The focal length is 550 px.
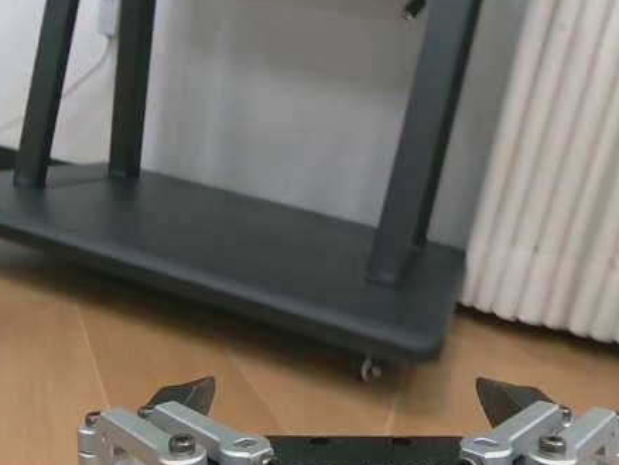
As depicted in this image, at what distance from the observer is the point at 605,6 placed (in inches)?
27.60

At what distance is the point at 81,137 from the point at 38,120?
1.201 ft

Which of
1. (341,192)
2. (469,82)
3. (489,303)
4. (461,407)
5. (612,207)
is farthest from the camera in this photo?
(341,192)

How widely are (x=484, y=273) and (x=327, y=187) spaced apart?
13.20 inches

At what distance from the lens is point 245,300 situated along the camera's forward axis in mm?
566

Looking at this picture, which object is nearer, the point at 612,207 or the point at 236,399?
the point at 236,399

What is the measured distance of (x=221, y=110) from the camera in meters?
1.039

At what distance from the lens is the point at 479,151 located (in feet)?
3.019

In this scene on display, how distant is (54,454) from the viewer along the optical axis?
404 mm

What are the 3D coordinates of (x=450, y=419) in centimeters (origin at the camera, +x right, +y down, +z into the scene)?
(14.3, 19.0, 55.1)

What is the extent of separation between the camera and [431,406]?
0.570 m

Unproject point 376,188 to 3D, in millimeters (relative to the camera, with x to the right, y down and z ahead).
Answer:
(118, -76, 982)

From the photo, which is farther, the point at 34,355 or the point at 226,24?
the point at 226,24

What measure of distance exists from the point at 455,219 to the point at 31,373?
694 millimetres

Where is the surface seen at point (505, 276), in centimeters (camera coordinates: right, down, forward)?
(28.1, 6.3, 78.8)

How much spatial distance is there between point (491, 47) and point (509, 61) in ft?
0.122

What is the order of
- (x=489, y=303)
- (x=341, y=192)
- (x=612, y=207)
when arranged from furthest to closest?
(x=341, y=192), (x=489, y=303), (x=612, y=207)

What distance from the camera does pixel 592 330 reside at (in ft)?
2.528

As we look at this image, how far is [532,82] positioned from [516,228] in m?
0.199

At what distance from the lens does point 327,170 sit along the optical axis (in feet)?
3.291

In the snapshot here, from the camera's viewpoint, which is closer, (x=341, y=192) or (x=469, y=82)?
(x=469, y=82)

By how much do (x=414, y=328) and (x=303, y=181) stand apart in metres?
0.529

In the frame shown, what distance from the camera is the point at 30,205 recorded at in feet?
2.322
